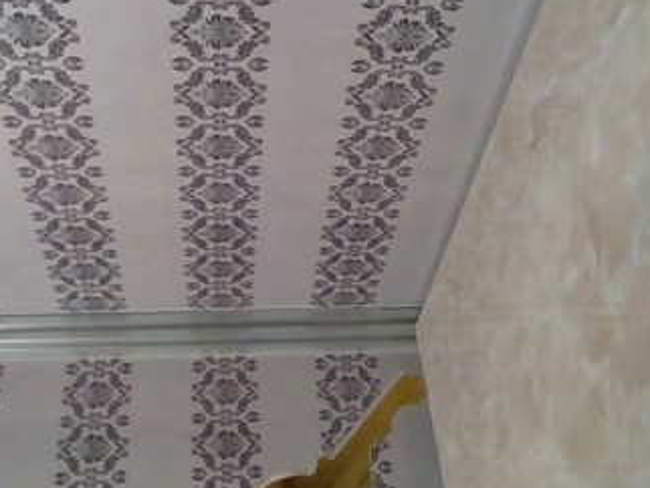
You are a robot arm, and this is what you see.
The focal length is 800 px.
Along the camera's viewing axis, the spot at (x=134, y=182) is 684 millimetres out.
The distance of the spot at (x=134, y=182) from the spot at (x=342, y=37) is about 230 millimetres.
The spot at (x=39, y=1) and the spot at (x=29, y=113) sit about 110 millimetres from each other.
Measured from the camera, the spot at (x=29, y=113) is 607 millimetres away.
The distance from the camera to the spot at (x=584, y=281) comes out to 460 millimetres.
